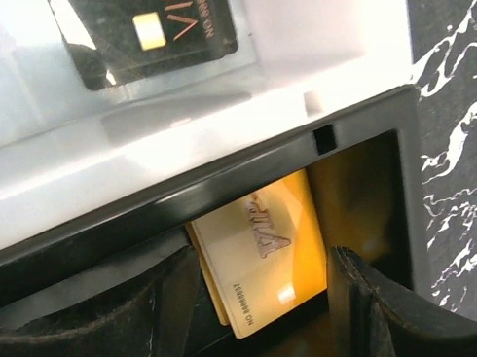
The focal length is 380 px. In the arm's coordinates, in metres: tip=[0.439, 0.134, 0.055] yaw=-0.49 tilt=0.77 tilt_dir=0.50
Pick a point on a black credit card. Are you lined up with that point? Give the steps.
Black credit card: at (131, 25)
Where the gripper would land if lowered straight down: (242, 237)
Offset right in the image ≈ -0.038 m
Offset up in the image ≈ 0.082 m
Image right, in the arm's axes = (cos(yaw), sin(yaw)) = (cos(-0.49), sin(-0.49)) = (0.882, -0.471)
Image up, in the arm's axes = (-sin(yaw), cos(yaw)) = (0.471, 0.882)
Move = offset right × image right + offset up × image up = -0.038 × (0.882, -0.471) + 0.082 × (0.471, 0.882) = (0.005, 0.090) m
Goal = tip + move = (0.439, 0.134) + (0.005, 0.090) = (0.444, 0.224) m
Length of the move = √(0.005² + 0.090²) = 0.090 m
Lined up (within 0.02 m)? 0.090 ≥ 0.02, so no
